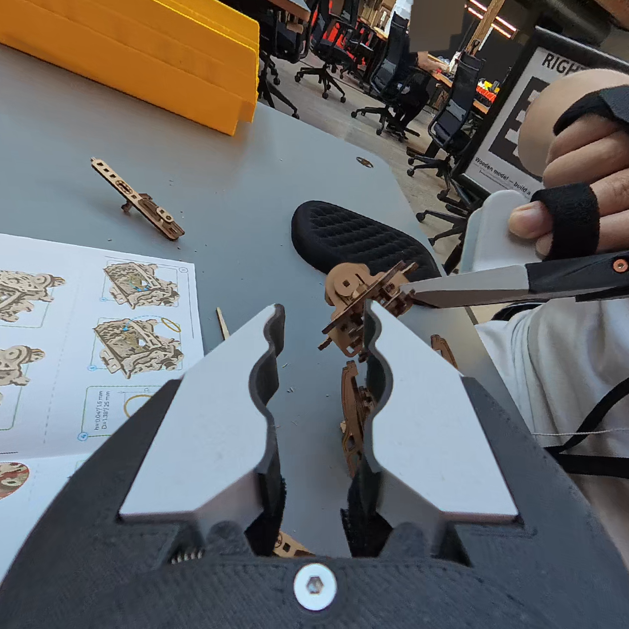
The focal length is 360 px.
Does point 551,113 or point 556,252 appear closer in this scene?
point 556,252

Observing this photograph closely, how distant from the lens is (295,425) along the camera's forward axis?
218 mm

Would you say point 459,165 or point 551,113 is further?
point 459,165

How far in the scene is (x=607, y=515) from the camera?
0.259m

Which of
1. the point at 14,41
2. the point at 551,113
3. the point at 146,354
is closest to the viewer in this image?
the point at 146,354

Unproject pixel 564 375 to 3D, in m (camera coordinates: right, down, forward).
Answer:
(0.236, 0.058, 0.326)

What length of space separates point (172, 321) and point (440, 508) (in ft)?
0.691

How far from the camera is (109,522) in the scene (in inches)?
2.41

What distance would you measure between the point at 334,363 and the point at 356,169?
0.450 metres

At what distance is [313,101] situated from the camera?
4189 millimetres

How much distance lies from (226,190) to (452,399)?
364mm

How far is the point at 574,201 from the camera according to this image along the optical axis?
0.169 m

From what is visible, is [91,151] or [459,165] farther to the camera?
[459,165]

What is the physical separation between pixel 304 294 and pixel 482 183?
76.6cm

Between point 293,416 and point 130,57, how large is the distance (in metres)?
0.449

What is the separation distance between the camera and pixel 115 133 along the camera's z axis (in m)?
0.382

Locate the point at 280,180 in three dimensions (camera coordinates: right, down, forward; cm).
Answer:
(-4.2, -16.6, 46.4)

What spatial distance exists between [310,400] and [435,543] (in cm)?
17.7

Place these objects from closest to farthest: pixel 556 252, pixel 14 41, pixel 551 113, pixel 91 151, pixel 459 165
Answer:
1. pixel 556 252
2. pixel 551 113
3. pixel 91 151
4. pixel 14 41
5. pixel 459 165

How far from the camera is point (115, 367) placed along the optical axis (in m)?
0.193

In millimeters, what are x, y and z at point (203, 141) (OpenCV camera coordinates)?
(-134, -209, 456)

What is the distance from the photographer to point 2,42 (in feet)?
1.368

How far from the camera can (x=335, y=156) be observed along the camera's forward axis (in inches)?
24.27
